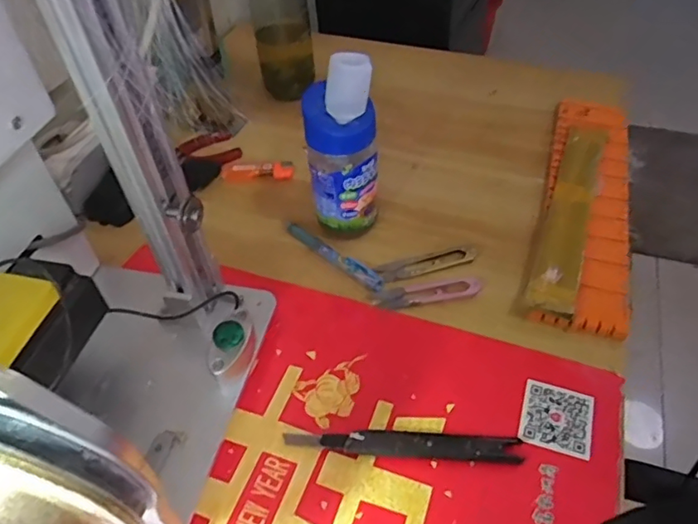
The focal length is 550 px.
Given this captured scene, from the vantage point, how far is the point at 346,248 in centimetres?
56.3

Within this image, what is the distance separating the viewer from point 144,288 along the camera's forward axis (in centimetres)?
50.3

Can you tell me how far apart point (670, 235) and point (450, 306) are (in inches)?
44.32

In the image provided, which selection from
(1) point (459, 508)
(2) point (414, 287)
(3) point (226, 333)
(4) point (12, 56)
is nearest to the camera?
(4) point (12, 56)

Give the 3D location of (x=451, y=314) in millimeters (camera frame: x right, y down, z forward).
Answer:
(91, 46, 489)

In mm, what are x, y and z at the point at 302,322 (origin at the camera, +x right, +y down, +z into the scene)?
(-40, 53, 497)

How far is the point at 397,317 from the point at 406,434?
109 mm

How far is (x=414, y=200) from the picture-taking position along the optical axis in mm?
590

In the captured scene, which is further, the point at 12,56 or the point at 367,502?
the point at 367,502

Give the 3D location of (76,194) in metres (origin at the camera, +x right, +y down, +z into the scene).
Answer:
(-0.276, -0.070, 0.574)

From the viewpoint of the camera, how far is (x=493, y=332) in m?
0.48

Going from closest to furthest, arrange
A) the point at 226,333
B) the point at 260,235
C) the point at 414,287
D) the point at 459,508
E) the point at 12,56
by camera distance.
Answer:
1. the point at 12,56
2. the point at 459,508
3. the point at 226,333
4. the point at 414,287
5. the point at 260,235

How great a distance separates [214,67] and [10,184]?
306 mm

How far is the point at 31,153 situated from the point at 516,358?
412 mm

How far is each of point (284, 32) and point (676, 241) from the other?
45.32 inches

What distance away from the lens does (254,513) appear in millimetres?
398

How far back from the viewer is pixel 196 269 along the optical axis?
0.45 meters

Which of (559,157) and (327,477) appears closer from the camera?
(327,477)

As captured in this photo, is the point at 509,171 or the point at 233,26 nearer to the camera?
the point at 509,171

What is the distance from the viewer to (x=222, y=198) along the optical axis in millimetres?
610

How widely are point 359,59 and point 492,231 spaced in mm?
227

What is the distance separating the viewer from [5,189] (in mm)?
406

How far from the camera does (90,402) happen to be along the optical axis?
1.453ft
